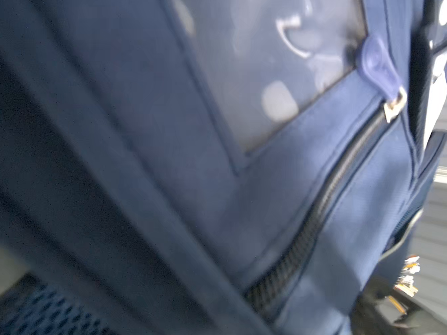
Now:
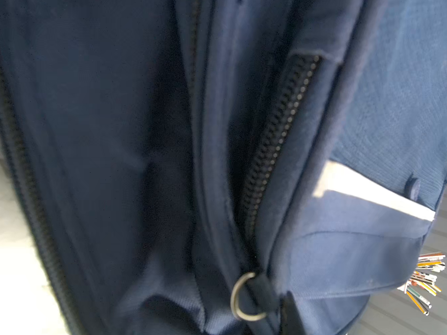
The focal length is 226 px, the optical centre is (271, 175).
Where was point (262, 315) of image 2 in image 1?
moved
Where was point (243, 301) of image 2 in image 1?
moved
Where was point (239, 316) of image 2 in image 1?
moved
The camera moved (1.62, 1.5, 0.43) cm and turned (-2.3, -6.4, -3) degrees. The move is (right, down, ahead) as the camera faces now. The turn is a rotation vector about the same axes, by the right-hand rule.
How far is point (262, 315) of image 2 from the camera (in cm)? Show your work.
Match in image 1: it moved, so can't triangulate
Depth ≈ 7.5 cm
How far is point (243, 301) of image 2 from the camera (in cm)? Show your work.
Match in image 1: it moved, so can't triangulate
Depth ≈ 7.7 cm
